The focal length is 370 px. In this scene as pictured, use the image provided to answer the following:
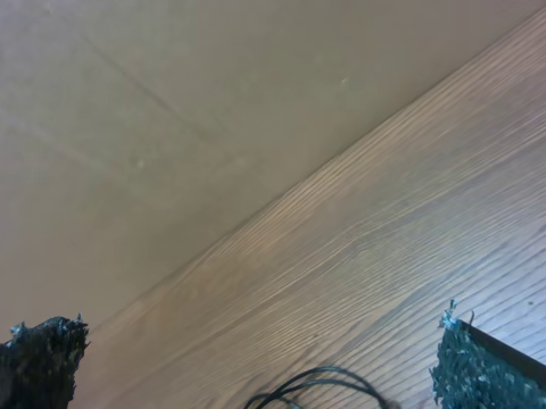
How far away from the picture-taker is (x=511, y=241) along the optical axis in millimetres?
407

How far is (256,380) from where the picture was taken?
20.53 inches

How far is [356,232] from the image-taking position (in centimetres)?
52.6

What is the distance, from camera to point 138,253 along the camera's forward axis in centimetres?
66.4

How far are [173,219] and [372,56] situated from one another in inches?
15.67

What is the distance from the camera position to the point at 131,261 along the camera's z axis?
26.59 inches

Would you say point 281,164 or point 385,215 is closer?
point 385,215

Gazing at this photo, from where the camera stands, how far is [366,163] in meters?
0.567

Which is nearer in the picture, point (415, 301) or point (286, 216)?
point (415, 301)

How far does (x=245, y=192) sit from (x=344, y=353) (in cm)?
29.3

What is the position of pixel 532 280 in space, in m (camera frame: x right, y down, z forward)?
(0.266, 0.077, 0.380)

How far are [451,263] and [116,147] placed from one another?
44.9 cm

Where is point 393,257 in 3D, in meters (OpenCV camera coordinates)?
(0.155, 0.068, 0.479)

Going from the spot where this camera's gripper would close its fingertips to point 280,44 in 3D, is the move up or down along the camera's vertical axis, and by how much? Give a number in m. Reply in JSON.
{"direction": "up", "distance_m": 0.230}

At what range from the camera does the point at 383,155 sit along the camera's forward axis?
55.4 centimetres

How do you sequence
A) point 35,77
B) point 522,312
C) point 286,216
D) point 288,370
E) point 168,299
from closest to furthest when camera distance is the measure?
point 522,312 → point 35,77 → point 288,370 → point 286,216 → point 168,299

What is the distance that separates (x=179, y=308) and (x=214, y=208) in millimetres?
206

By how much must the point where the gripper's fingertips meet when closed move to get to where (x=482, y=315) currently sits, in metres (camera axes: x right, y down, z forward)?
(0.225, 0.083, 0.299)

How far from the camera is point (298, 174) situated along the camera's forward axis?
0.621 metres

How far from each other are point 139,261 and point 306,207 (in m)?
0.330

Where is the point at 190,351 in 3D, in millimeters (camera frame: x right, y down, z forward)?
(-139, 248, 617)

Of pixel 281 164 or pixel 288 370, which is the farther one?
pixel 281 164

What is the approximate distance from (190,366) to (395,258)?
375 millimetres

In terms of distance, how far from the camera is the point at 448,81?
0.540m

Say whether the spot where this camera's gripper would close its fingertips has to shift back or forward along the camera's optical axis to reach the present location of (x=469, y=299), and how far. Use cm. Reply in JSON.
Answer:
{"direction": "forward", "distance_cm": 31.3}

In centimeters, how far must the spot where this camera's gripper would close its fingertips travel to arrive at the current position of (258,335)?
48.4

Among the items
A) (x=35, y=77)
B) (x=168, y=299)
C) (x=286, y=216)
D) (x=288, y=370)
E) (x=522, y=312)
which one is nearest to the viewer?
(x=522, y=312)
